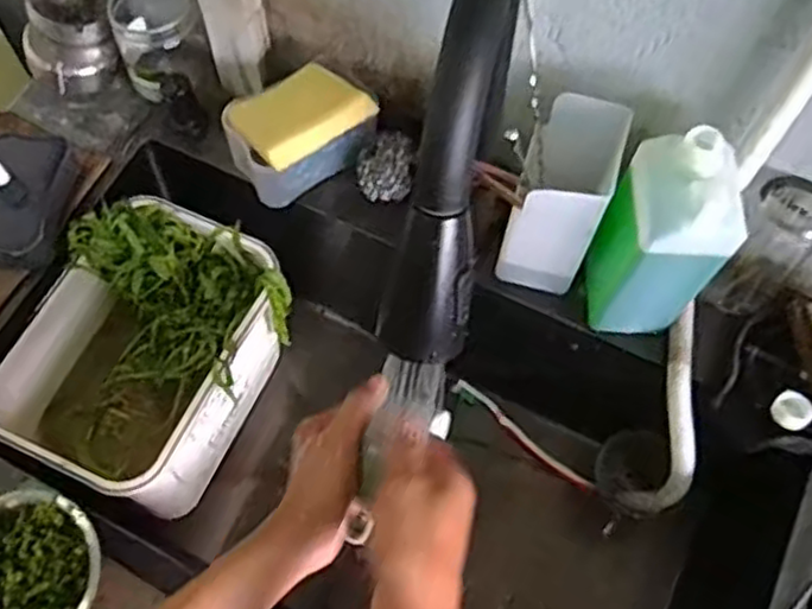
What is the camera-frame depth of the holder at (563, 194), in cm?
67.7
